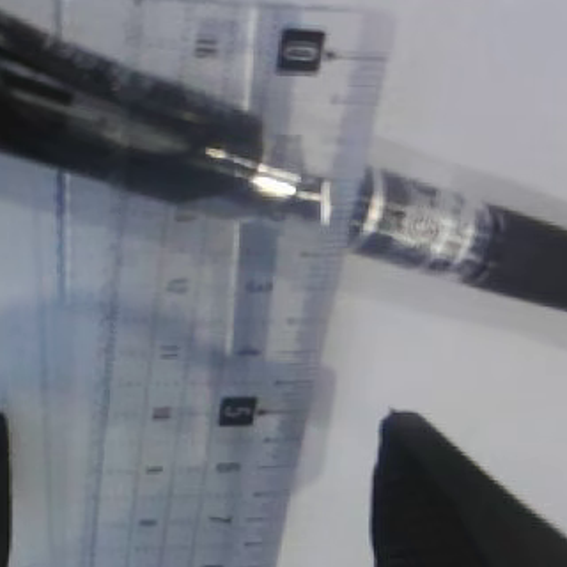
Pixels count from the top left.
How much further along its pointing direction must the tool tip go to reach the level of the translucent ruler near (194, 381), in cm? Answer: 0.5 cm.
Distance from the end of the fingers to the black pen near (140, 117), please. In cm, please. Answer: 5.2 cm.
